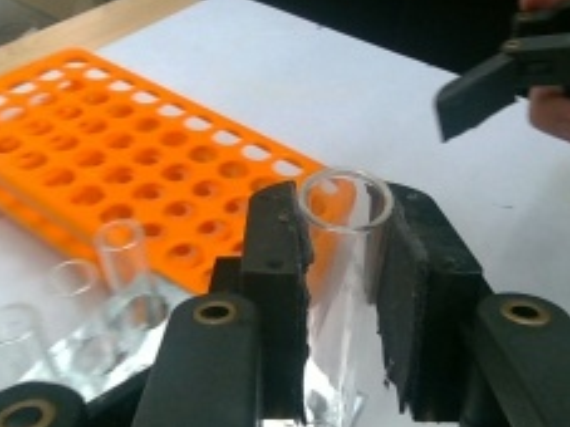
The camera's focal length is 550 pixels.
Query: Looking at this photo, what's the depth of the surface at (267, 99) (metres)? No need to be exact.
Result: 0.46 m
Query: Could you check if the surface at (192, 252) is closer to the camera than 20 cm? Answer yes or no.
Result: no
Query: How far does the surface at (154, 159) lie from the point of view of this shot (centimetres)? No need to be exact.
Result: 32 cm
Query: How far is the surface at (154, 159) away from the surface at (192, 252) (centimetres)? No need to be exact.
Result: 8 cm
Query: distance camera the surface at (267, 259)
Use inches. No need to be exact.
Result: 3 in
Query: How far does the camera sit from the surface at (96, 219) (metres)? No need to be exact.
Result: 0.27 m
